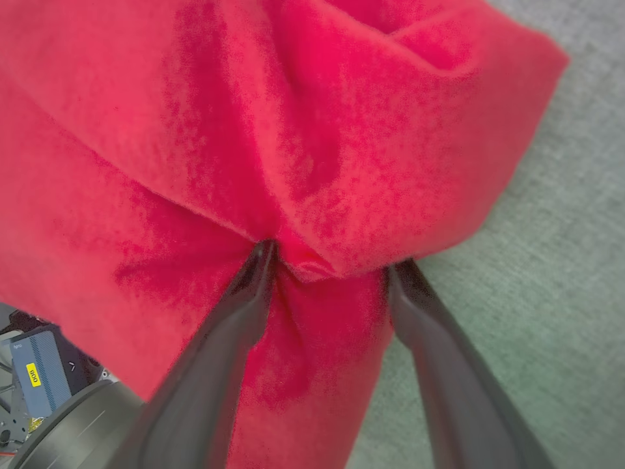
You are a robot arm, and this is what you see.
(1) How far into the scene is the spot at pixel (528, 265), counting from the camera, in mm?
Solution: 77 mm.
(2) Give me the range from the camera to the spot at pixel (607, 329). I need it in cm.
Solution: 7.3 cm.
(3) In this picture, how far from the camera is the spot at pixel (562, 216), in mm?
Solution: 72 mm.
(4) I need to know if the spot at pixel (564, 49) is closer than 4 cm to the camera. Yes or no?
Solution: No.
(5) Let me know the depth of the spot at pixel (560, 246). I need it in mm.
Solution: 73 mm.
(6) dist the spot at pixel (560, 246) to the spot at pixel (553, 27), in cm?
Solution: 4.9 cm.
